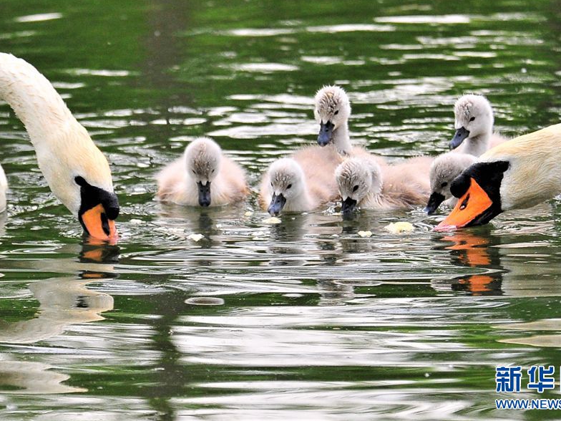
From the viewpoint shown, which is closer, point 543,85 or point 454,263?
point 454,263

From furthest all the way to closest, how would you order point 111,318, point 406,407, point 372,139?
point 372,139
point 111,318
point 406,407

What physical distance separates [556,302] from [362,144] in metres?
9.41

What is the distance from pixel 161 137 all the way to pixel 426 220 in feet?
17.1

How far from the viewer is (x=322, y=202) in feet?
62.9

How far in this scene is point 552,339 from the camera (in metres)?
11.3

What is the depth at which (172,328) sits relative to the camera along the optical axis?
12.0 metres

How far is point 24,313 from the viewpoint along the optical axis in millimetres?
12724

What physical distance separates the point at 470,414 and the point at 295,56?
61.2ft

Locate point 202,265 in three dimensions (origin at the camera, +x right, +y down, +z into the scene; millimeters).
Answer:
(-471, 334, 14726)

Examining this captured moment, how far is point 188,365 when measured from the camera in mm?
10874

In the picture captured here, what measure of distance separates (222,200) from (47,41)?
11.6 m

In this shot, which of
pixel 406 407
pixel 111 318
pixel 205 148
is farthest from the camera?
pixel 205 148

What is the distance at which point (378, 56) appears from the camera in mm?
27783

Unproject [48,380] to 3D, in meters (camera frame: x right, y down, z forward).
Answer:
(-1.01, 0.74, 10.66)

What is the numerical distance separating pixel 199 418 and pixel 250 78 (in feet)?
54.3

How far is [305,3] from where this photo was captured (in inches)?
1389

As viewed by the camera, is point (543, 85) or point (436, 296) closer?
point (436, 296)

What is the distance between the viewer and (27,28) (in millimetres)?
32057

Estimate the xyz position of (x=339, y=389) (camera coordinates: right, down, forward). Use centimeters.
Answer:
(25, 75, 1021)

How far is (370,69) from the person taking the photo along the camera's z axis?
86.9 feet

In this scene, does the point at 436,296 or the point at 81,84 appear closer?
the point at 436,296

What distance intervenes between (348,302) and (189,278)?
1478 millimetres
